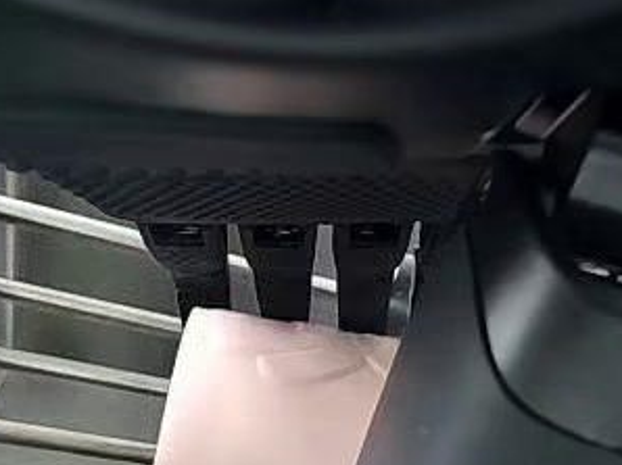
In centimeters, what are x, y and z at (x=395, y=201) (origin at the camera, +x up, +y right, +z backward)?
(0.4, 1.1, -8.5)

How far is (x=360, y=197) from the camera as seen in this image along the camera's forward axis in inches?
3.39

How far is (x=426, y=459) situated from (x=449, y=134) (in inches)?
1.36

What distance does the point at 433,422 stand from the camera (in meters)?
0.066

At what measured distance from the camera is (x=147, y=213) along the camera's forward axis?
0.335ft

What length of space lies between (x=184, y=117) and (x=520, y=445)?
4.6cm

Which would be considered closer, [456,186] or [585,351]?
[585,351]

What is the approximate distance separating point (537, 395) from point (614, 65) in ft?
0.095

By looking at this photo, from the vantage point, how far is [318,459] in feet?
0.387

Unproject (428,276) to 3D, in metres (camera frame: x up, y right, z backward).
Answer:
(-0.005, 0.013, -0.069)

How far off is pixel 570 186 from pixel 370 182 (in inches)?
1.19

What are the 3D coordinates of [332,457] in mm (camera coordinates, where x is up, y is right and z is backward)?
(-43, 4, -116)

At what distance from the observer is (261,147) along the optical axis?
66mm

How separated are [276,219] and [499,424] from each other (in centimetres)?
4.8

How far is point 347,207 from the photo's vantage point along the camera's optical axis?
0.089 metres

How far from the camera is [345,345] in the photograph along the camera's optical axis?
138 millimetres

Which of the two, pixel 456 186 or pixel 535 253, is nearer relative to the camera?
pixel 535 253

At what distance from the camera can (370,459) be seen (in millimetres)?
78

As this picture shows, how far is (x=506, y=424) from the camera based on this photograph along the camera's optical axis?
0.060 metres
